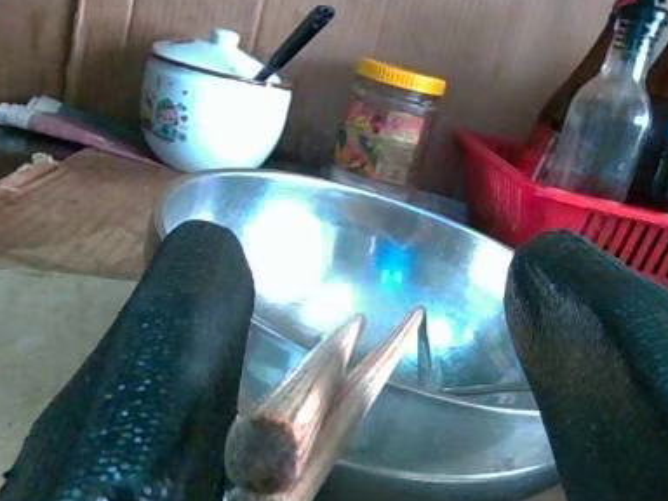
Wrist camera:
What's the depth of the point at x=397, y=218 in this frame? Tell me briefly.
Answer:
The camera depth at the point at x=397, y=218 is 273 mm.
From where this photo was taken, how far away is the point at x=479, y=442? Answer in a sentence.
Answer:
In this image, the depth of the point at x=479, y=442 is roughly 165 mm.
What's the z-distance of the point at x=541, y=317 from the camera? Answer in a sentence.
Answer:
The distance from the camera to the point at x=541, y=317 is 92 mm.
The point at x=315, y=261 is it farther from camera than the point at x=9, y=388?
Answer:
yes
Is the point at x=171, y=258 more distant from the camera than 50 mm?
Answer:
yes
How far apart, point to point, are the point at x=171, y=258 and the point at x=541, y=317? Answer in a sentence.
Answer:
A string stretched from the point at x=171, y=258 to the point at x=541, y=317 would measure 48 mm.
